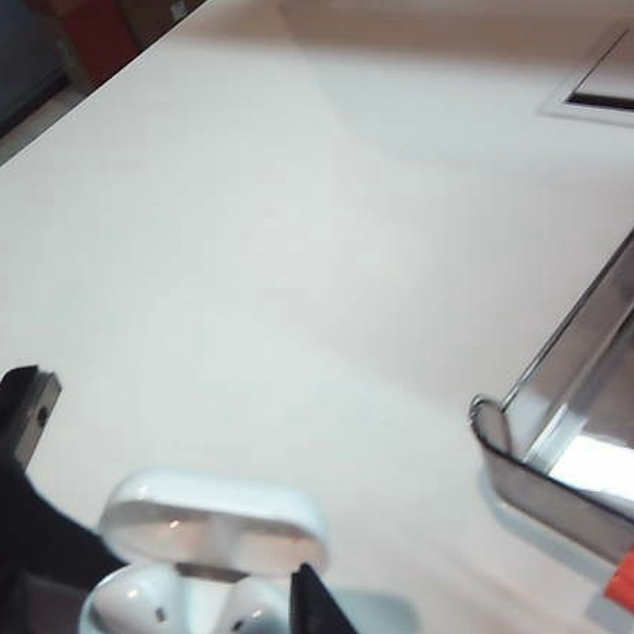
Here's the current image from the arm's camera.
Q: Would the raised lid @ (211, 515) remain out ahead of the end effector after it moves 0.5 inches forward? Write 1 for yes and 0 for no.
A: 1
